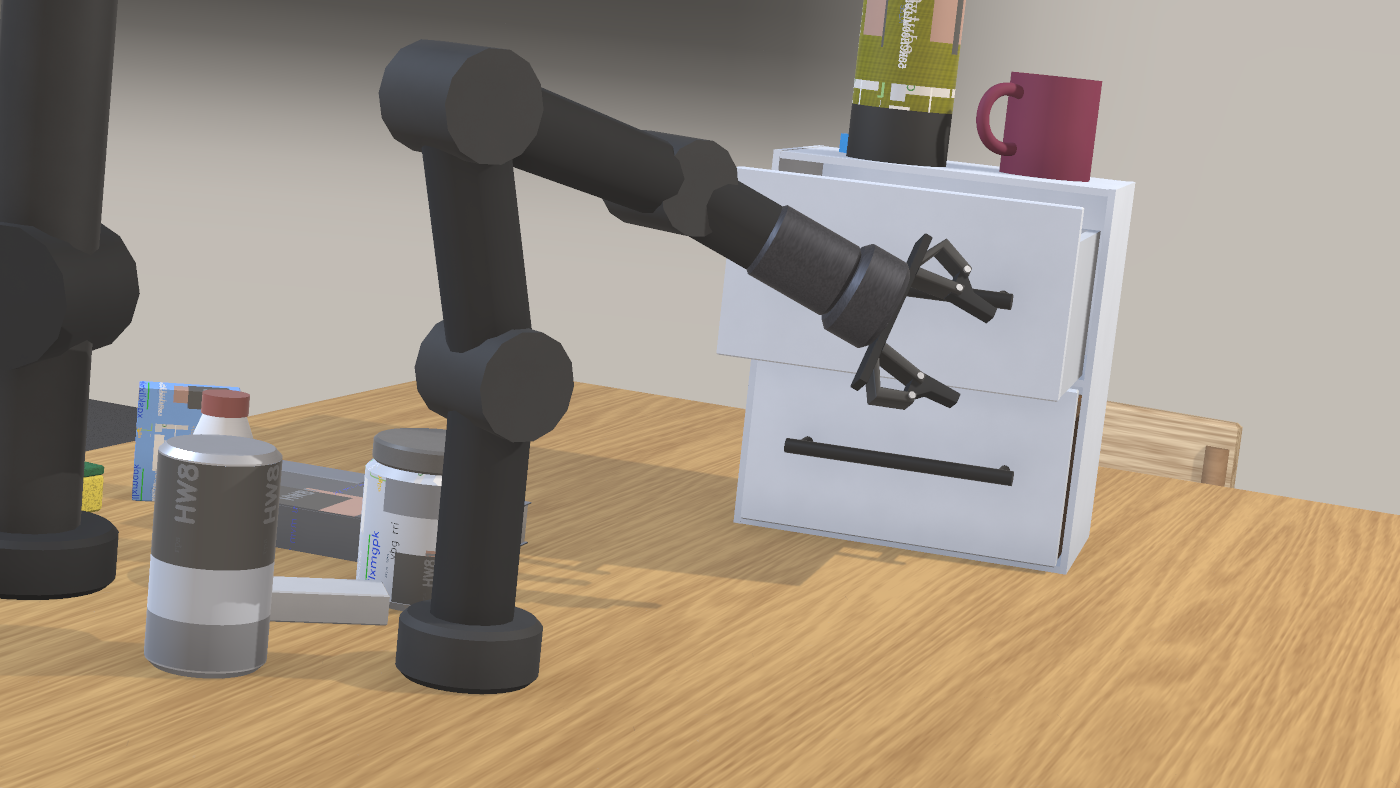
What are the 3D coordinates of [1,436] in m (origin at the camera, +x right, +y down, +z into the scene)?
(-0.409, 0.025, 1.410)

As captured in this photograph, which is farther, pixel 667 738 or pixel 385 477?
pixel 385 477

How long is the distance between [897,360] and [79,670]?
542mm

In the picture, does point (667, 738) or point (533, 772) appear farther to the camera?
point (667, 738)

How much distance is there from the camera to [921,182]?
6.328 feet

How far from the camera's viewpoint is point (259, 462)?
50.30 inches

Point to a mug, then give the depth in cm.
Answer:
(1044, 125), 179.2 cm

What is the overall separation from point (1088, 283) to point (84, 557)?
737 mm

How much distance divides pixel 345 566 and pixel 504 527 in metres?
0.29

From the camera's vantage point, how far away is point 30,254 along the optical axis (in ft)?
4.51

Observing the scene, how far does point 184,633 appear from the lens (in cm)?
128.0

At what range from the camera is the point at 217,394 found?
1.53m

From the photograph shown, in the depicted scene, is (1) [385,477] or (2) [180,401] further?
(2) [180,401]

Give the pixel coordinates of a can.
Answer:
(212,555)

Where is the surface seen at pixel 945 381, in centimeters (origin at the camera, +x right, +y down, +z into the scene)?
(16.7, -0.9, 164.0)

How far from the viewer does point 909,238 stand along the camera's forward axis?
5.363 feet

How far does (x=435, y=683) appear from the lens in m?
1.31

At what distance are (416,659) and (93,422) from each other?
546.1cm

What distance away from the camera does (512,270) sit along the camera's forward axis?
128.8cm
